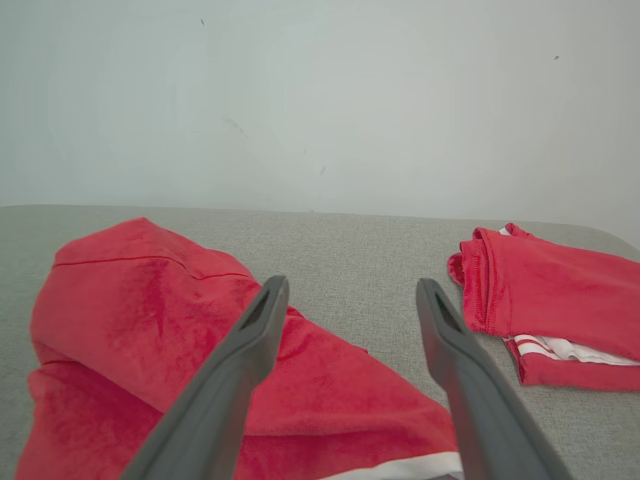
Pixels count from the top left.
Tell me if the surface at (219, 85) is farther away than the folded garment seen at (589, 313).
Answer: yes
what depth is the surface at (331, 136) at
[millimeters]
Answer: 594 mm
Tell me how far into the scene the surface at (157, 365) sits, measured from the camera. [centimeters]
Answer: 18.3 cm
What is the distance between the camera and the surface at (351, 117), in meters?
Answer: 0.569 m
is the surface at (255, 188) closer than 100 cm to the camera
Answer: yes
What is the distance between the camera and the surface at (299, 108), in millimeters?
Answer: 578 mm
